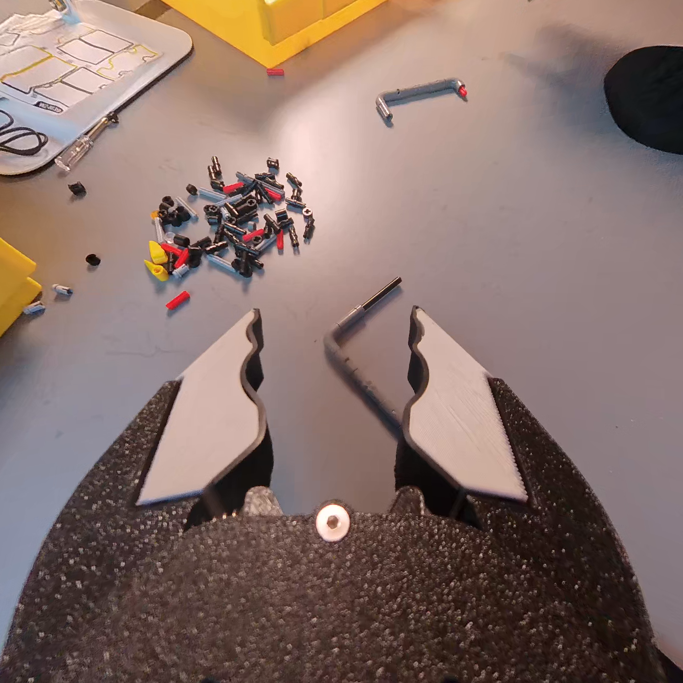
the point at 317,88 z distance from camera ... 0.273 m
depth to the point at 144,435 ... 0.072 m
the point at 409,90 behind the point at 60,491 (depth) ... 0.113 m
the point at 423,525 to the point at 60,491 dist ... 0.196 m
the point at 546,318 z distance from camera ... 0.192 m
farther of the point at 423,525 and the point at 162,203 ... the point at 162,203
